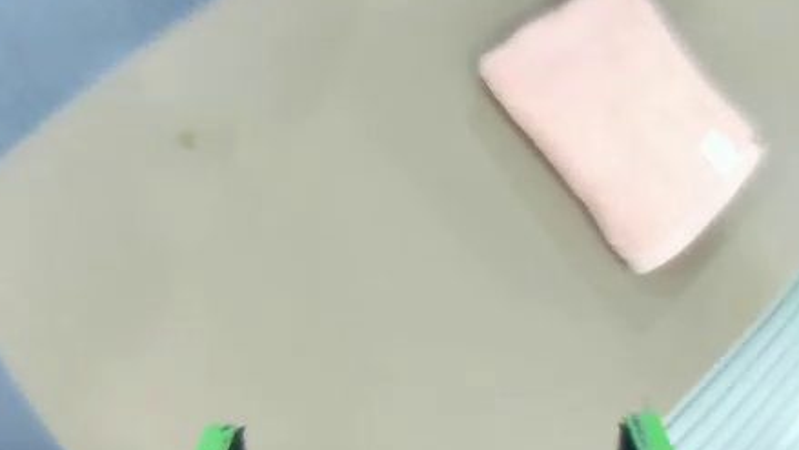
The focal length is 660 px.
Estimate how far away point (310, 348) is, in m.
0.569
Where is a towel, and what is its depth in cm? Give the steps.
Location: (596, 77)
Edges: (550, 13), (707, 223)
Apparent size = sqrt((707 - 550)**2 + (223 - 13)**2) = 262 px
True size ~ 24.8 cm
Depth = focal length * true size / apparent size = 660 * 24.8 / 262 = 62.5 cm
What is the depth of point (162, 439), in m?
0.532
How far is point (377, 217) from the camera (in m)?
0.593
